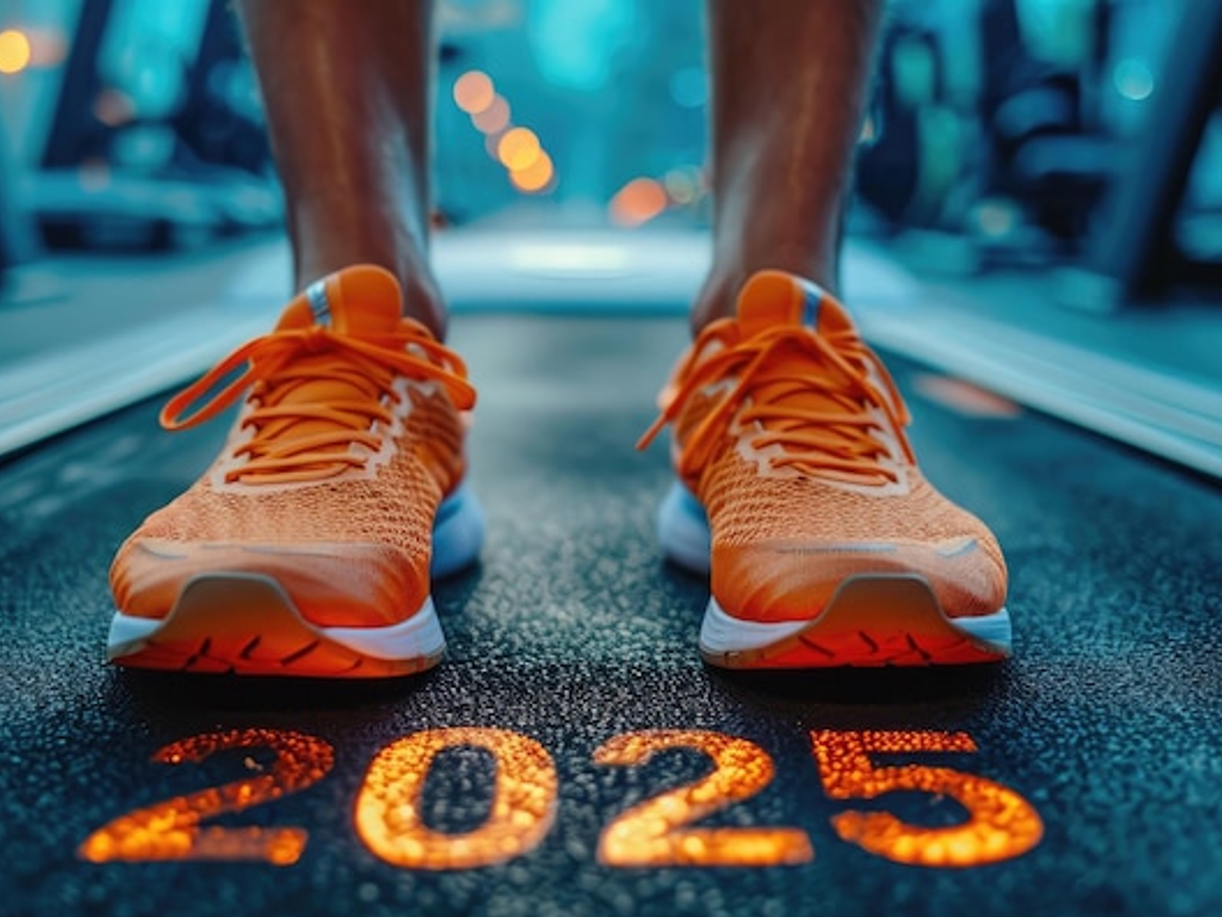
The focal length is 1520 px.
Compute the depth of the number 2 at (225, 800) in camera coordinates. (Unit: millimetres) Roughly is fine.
444 millimeters
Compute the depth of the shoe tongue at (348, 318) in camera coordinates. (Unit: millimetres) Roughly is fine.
594 millimeters
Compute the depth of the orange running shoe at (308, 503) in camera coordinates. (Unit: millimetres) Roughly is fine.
541 millimeters
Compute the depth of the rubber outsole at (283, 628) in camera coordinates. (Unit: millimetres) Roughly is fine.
494 millimeters
